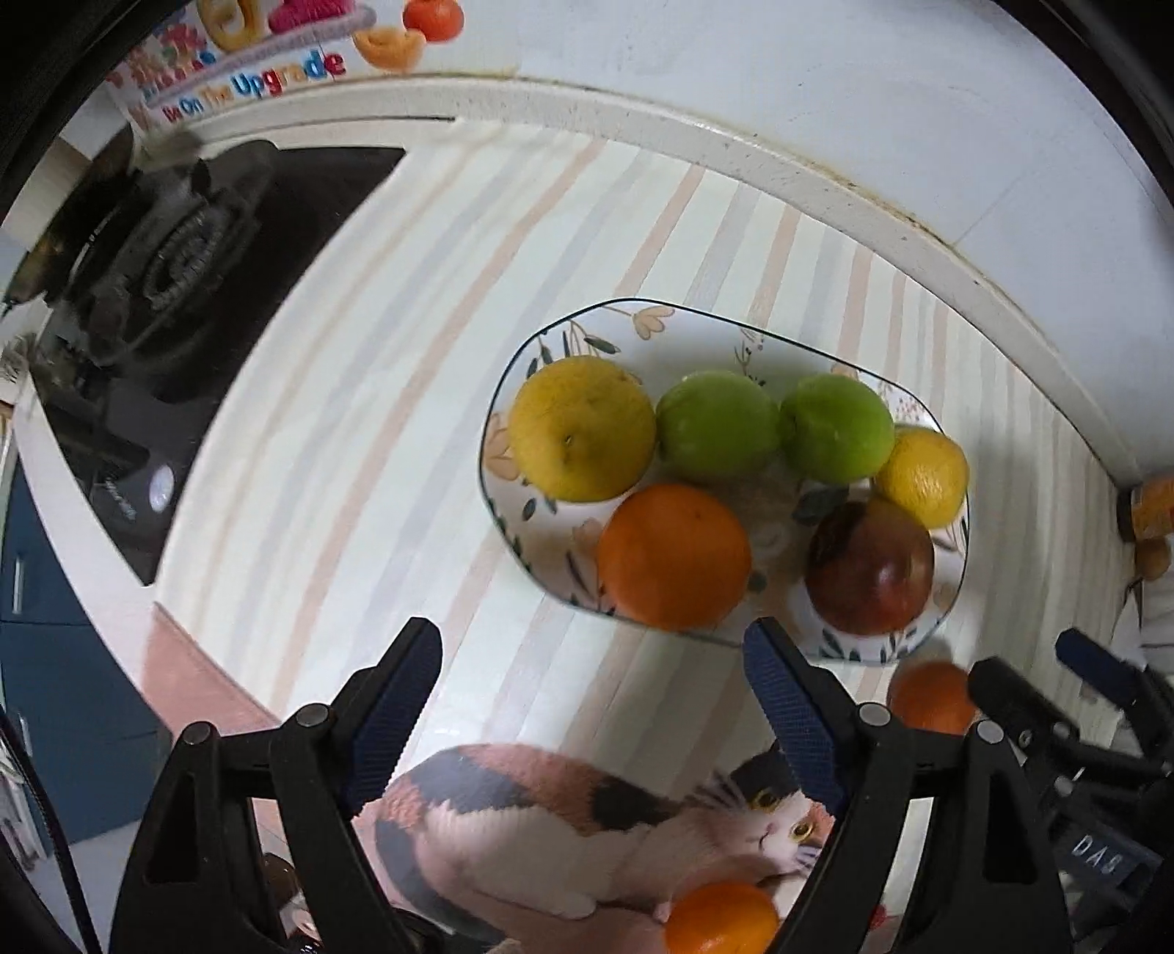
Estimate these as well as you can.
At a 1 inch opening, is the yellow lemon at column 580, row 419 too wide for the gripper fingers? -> yes
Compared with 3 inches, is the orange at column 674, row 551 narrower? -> yes
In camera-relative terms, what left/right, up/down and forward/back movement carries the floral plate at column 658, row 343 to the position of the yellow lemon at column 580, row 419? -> 1.5 inches left, 2.1 inches down and 2.7 inches back
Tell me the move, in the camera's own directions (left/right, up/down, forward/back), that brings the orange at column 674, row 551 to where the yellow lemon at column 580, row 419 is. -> 1.3 inches left, 1.9 inches up and 0.1 inches back
